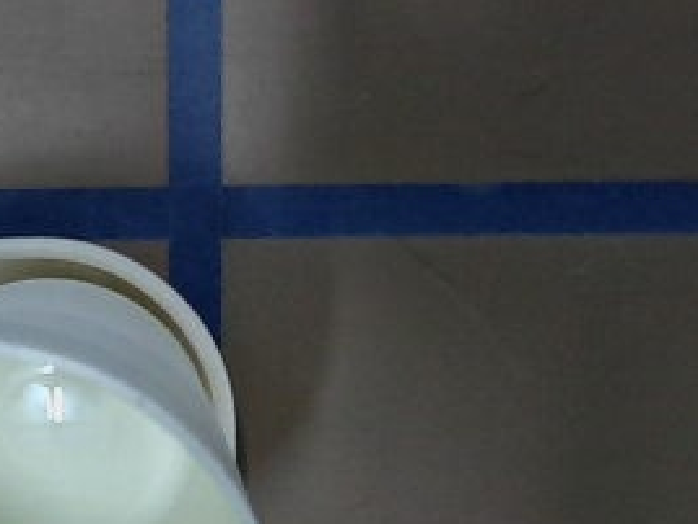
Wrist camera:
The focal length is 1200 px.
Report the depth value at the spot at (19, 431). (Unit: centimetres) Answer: Approx. 22.4 cm
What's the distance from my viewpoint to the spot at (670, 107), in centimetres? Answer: Approx. 22.6 cm
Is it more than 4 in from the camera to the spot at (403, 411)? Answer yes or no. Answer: Yes
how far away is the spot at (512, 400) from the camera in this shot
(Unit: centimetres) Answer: Approx. 23.5 cm
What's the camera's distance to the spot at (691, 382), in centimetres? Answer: Approx. 23.8 cm
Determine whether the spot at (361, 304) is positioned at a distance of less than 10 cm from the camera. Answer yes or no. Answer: No
